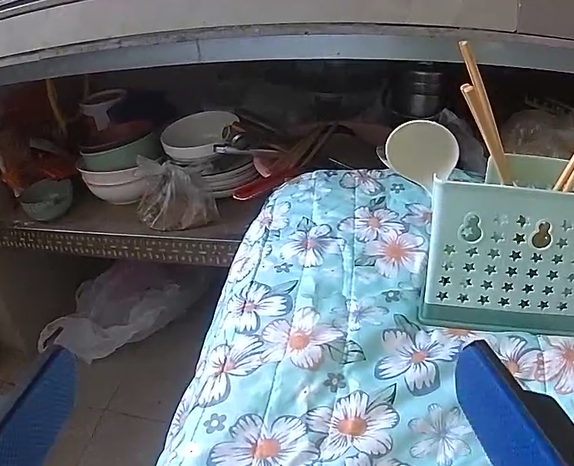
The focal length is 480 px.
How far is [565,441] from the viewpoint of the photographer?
72 mm

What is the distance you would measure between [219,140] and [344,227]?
44.7 cm

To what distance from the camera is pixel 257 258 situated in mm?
512

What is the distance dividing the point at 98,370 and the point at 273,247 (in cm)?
70.1

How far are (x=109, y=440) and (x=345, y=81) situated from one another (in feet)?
2.872

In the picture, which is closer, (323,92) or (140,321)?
(323,92)

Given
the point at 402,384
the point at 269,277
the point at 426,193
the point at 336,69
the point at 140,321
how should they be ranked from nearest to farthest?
the point at 402,384
the point at 269,277
the point at 426,193
the point at 336,69
the point at 140,321

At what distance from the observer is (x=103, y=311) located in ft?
3.562

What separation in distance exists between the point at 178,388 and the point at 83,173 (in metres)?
0.484

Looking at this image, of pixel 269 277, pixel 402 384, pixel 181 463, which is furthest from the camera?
pixel 269 277

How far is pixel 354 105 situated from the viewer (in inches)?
37.56

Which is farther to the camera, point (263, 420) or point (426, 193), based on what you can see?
point (426, 193)

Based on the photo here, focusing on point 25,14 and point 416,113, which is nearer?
point 25,14

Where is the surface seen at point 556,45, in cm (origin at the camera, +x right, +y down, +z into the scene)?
(30.2, -20.4, 43.6)

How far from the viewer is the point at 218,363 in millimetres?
392

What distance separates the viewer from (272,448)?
0.315 meters

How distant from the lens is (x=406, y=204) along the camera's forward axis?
0.554m

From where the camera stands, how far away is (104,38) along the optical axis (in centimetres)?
51.8

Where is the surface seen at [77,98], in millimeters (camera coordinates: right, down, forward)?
(-546, -351, 1122)

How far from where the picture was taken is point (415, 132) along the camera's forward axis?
13.71 inches

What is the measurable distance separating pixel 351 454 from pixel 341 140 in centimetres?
61.5

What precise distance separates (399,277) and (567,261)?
0.168 metres

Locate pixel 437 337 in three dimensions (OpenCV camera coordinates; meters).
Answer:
(0.130, 0.091, 0.390)
